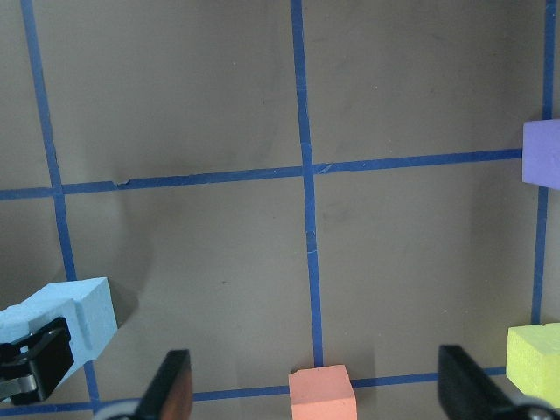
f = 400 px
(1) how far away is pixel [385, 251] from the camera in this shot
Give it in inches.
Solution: About 16 inches from the camera.
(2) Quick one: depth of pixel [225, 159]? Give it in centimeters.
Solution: Its depth is about 39 centimeters.
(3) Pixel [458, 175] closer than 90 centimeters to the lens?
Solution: yes
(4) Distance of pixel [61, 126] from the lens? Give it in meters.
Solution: About 0.38 meters.
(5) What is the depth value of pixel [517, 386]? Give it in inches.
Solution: I'd estimate 17 inches.
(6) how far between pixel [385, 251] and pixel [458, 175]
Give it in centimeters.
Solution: Roughly 11 centimeters in a straight line.
